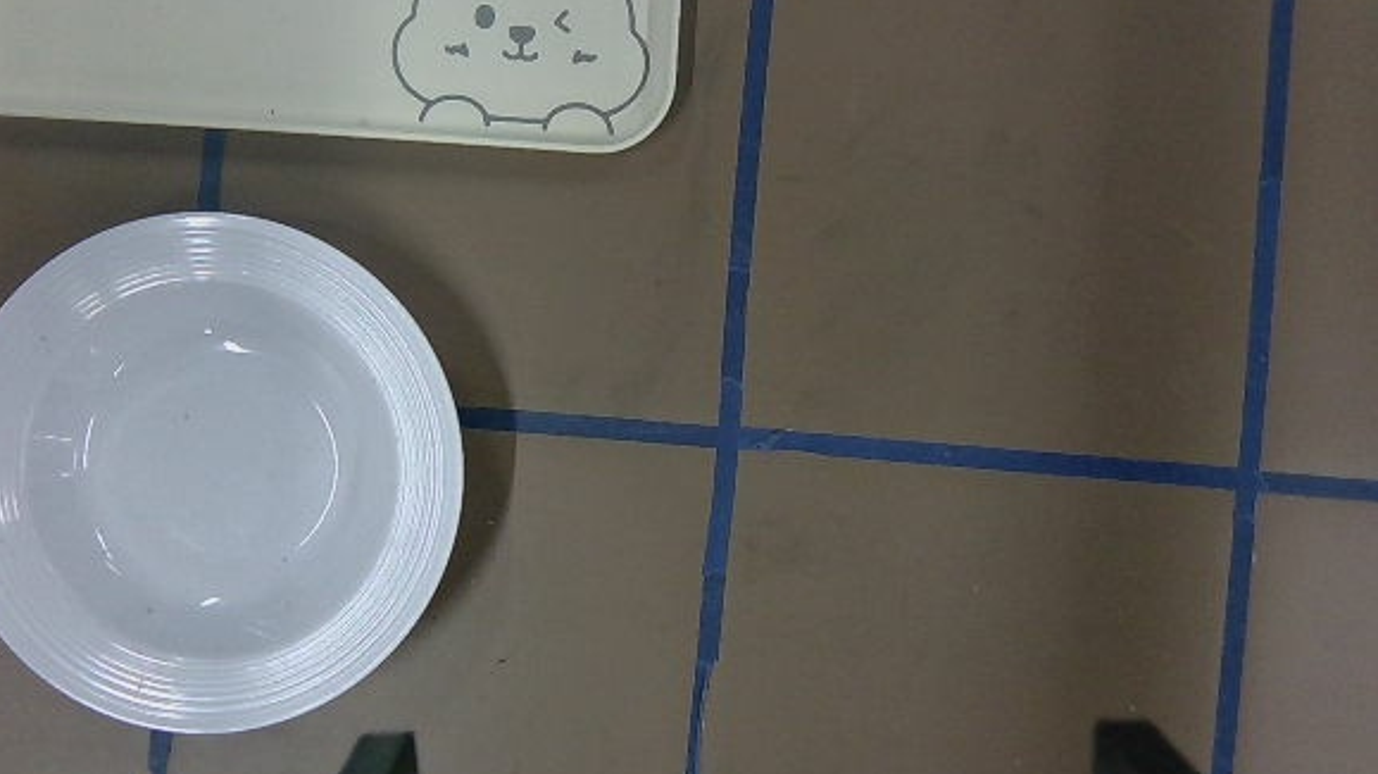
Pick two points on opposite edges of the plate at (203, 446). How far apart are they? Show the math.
Actual size ≈ 22.0 cm
Edges: (202, 215), (202, 729)
Size in pixels = 729 − 215 = 514 px
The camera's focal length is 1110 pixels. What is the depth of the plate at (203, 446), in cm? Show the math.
Distance = focal length × actual size / size in pixels = 1110 × 22.0 / 514 = 47.5 cm
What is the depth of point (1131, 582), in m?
0.504
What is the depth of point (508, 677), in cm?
50.5
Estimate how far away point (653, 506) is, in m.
0.505
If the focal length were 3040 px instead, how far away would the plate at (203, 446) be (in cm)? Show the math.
Distance = focal length × actual size / size in pixels = 3040 × 22.0 / 514 = 130.1 cm
